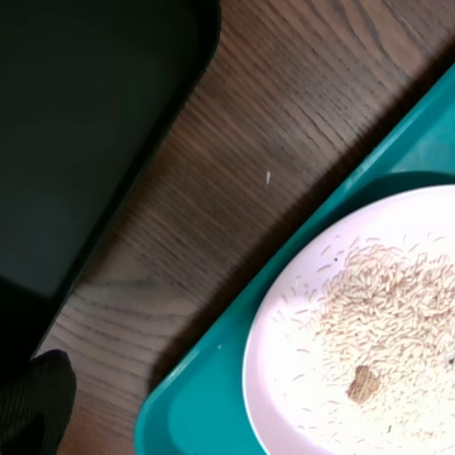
Does a rightward nudge carry the black tray at (x=27, y=90) away from the centre or toward the centre of the image?
toward the centre
Panning which way, right or left, would carry the black tray at (x=27, y=90) out of view before it ever reaches the centre?
right
